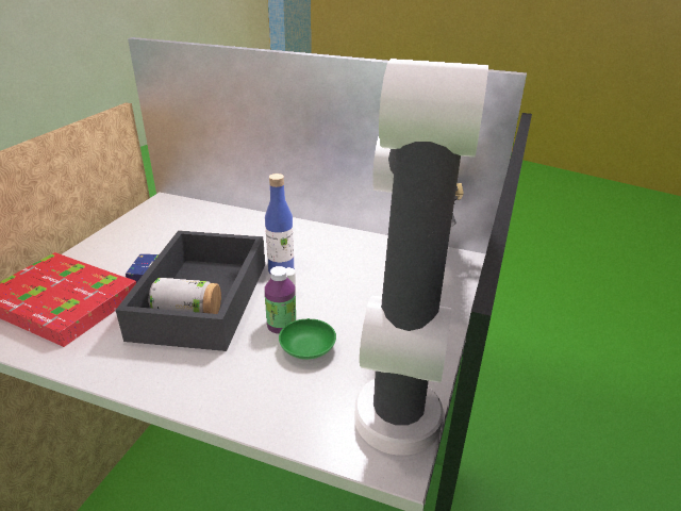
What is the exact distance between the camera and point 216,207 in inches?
58.23

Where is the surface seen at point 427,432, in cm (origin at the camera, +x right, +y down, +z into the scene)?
(12.9, 26.3, 78.2)

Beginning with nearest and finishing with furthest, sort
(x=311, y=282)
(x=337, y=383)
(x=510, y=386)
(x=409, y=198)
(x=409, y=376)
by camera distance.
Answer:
(x=409, y=198) < (x=409, y=376) < (x=337, y=383) < (x=311, y=282) < (x=510, y=386)

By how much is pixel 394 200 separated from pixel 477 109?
0.151 meters

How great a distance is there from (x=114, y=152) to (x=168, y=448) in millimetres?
980

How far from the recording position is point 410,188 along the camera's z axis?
0.640 metres

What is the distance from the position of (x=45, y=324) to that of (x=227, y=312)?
34.3 centimetres

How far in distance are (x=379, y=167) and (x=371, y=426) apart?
42.4 centimetres

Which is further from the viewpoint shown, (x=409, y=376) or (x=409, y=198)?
(x=409, y=376)

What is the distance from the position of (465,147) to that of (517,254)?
238.0 cm

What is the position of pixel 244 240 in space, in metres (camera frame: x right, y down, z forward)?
(-0.216, -0.035, 1.185)

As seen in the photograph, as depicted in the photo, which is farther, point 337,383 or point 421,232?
point 337,383

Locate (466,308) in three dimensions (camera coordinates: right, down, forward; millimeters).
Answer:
(263, 110, 1099)

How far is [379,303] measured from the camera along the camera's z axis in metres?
0.738

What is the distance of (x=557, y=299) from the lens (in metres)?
2.502

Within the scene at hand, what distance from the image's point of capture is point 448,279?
118.8cm

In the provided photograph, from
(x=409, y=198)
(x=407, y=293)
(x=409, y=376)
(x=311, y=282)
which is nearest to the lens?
(x=409, y=198)

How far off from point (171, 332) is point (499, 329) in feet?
5.532

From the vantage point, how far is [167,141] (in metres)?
1.453

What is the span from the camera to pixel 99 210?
1417 mm

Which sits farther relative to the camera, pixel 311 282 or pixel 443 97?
pixel 311 282

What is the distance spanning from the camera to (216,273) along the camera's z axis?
46.92 inches

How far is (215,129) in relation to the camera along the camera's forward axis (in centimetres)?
137.9
